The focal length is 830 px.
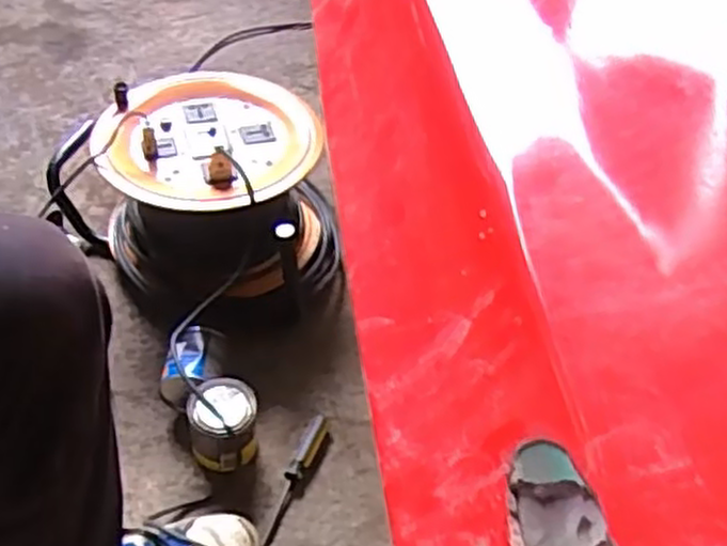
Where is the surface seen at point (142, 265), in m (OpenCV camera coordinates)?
(-0.290, -0.010, 1.071)

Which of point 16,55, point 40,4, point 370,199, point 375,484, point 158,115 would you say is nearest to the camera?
point 370,199

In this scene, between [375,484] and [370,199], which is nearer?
[370,199]

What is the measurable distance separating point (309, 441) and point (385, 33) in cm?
56.4

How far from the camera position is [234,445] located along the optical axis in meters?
0.88

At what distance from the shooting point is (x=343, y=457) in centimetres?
94.1

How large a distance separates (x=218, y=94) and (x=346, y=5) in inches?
22.48

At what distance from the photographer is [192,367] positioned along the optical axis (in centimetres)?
93.4

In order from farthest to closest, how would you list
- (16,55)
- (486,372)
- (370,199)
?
(16,55) → (370,199) → (486,372)

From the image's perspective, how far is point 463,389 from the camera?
0.34 m

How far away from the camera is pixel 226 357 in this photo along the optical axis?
0.96 metres

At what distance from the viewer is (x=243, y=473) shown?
3.012ft

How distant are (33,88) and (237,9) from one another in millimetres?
464

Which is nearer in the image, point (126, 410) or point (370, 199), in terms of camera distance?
point (370, 199)

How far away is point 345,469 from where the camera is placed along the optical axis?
93.1cm

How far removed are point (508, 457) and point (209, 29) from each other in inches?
58.75

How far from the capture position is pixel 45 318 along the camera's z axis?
17.06 inches

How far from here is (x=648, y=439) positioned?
0.891 ft

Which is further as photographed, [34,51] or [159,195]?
[34,51]

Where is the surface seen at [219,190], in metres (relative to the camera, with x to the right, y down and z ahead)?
(-0.175, -0.100, 0.997)

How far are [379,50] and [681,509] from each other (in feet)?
1.07

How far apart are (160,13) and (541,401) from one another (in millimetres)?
1595

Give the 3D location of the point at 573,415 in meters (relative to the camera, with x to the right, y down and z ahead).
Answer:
(0.071, 0.048, 0.287)
